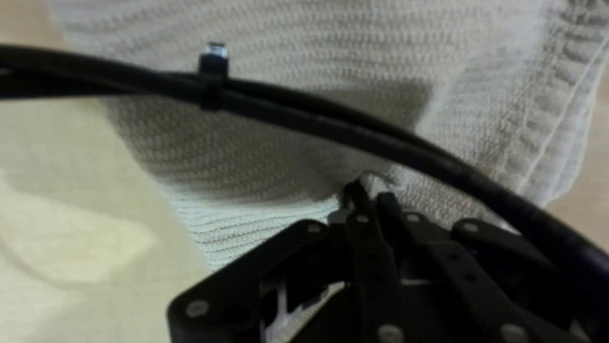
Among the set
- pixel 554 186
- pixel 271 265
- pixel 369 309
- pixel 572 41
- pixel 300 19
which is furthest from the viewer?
pixel 554 186

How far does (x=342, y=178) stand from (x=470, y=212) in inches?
2.62

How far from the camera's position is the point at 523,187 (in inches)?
7.11

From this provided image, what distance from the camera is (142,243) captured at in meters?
0.184

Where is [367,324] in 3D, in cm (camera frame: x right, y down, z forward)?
(1.3, 3.1, 7.1)

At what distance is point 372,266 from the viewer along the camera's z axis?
0.094 metres

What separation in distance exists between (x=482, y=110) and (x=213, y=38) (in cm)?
12.0

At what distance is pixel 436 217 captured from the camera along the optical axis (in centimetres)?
17.1

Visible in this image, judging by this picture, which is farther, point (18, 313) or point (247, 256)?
point (18, 313)

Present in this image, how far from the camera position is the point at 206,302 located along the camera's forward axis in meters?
0.087

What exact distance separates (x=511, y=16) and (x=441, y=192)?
3.09 inches

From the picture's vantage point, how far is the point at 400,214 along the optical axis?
0.133m

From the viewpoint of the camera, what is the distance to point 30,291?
0.196 meters

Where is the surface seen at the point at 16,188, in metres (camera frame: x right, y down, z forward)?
(-0.126, 0.007, 0.152)

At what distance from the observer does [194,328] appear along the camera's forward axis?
0.079 m

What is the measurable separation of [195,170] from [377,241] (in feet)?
0.242

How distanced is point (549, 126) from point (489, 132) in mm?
27

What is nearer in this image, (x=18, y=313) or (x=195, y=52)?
(x=195, y=52)

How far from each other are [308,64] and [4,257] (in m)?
0.180

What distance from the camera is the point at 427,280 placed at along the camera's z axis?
0.329 feet

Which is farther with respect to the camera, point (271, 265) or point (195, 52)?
point (195, 52)

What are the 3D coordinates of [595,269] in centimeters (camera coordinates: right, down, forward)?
(7.8, 2.6, 9.4)

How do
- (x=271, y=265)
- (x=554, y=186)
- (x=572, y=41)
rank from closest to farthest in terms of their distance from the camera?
(x=271, y=265) → (x=572, y=41) → (x=554, y=186)
